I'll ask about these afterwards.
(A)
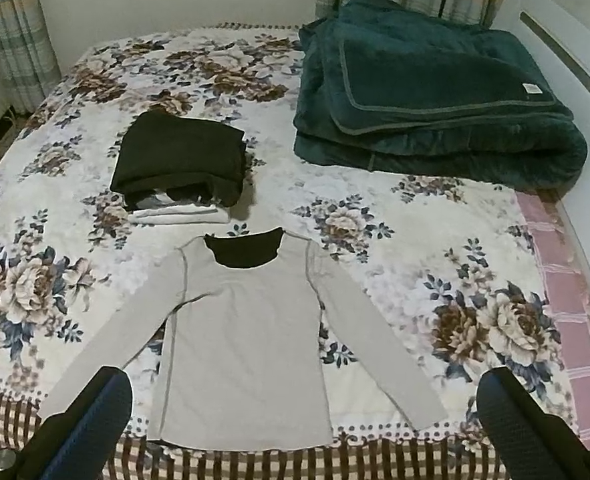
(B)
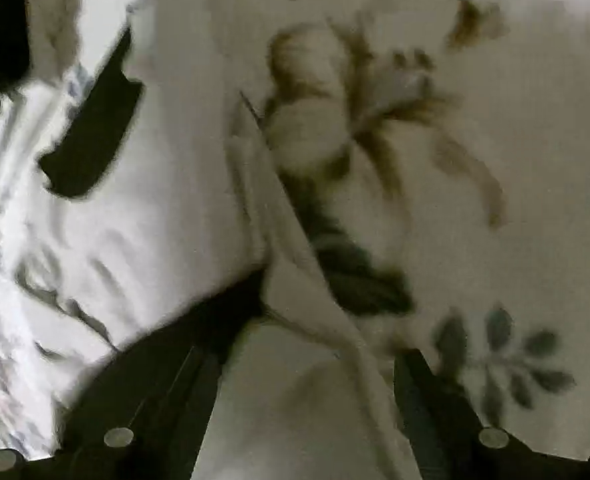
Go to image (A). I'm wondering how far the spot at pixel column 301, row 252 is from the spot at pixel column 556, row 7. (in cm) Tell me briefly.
Somewhere around 57.6 centimeters.
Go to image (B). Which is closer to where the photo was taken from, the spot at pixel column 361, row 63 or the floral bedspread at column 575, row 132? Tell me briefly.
Going with the floral bedspread at column 575, row 132.
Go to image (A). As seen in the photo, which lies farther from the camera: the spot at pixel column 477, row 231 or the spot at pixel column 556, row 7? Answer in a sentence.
The spot at pixel column 556, row 7 is the farther one.
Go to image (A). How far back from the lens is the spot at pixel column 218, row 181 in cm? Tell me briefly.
35.8 centimeters or so.
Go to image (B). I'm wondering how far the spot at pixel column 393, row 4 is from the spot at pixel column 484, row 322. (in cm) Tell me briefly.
~16.9 centimeters
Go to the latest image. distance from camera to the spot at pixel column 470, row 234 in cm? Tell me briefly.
17.9 centimeters from the camera.
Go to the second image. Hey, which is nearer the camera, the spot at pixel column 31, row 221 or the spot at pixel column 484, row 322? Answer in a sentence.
It's the spot at pixel column 484, row 322.
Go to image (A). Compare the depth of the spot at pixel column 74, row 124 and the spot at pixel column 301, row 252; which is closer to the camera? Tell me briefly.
The spot at pixel column 301, row 252, I think.
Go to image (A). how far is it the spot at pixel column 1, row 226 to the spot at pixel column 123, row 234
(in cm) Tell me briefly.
About 17.3 centimeters.
